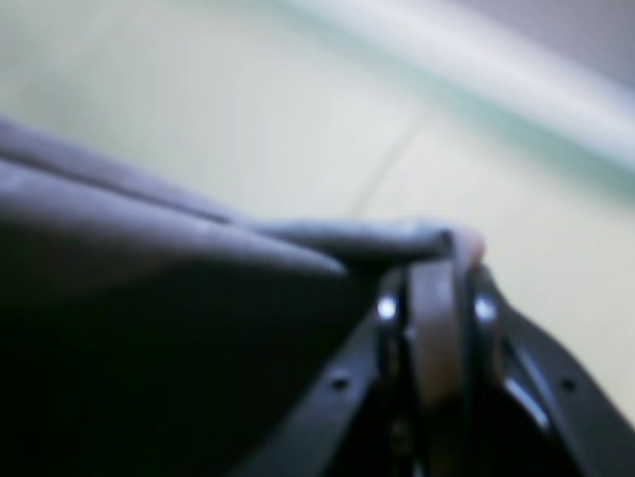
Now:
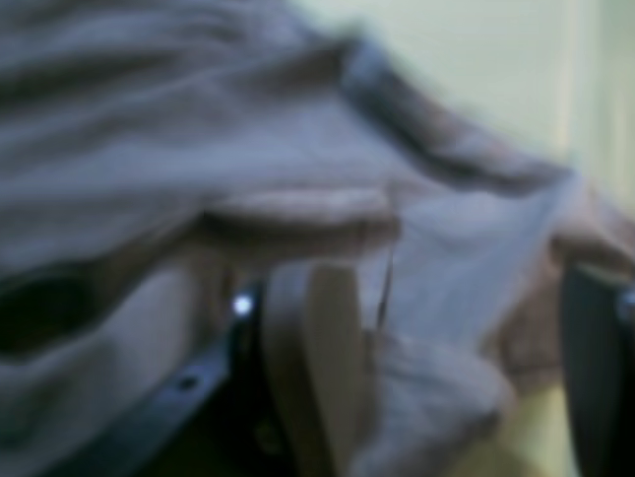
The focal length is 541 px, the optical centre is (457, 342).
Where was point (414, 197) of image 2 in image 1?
out of view
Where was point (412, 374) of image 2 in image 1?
out of view
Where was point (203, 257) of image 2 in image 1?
out of view
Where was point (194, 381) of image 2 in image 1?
on the gripper
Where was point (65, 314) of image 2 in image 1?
out of view
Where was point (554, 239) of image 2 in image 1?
out of view
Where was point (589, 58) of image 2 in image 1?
out of view
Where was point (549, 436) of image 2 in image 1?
out of view
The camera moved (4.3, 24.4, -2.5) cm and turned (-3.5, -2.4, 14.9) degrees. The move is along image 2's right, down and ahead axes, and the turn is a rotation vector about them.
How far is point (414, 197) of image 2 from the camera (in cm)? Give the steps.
Match in image 1: out of view, so can't triangulate
Estimated depth: about 26.0 cm
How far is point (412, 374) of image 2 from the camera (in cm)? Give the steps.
Match in image 1: out of view, so can't triangulate
Estimated depth: about 21.0 cm
